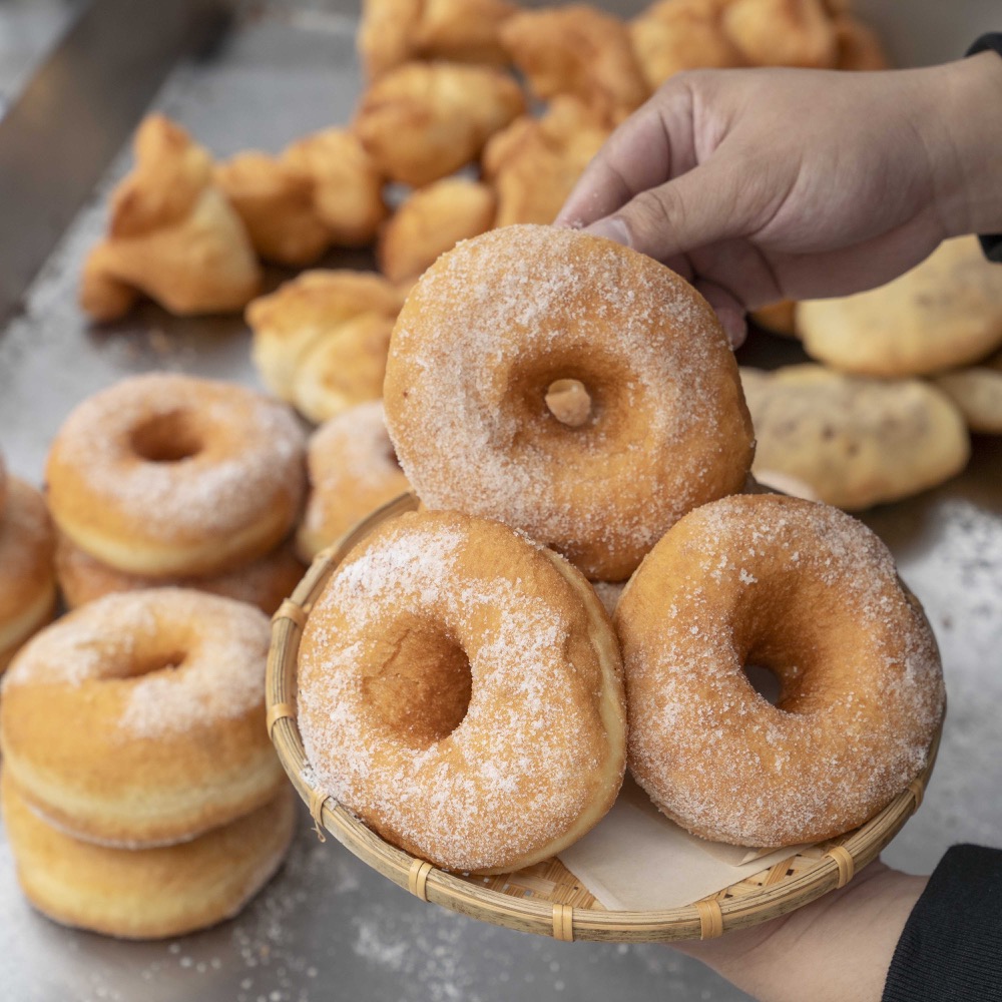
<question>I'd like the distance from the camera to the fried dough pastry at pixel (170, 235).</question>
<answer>33.1 in</answer>
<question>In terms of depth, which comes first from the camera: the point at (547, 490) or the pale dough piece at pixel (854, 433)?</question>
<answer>The point at (547, 490)</answer>
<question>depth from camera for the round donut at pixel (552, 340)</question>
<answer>18.0 in</answer>
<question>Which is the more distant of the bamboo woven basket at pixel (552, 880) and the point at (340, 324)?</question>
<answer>The point at (340, 324)</answer>
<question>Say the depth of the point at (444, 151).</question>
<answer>36.0 in</answer>
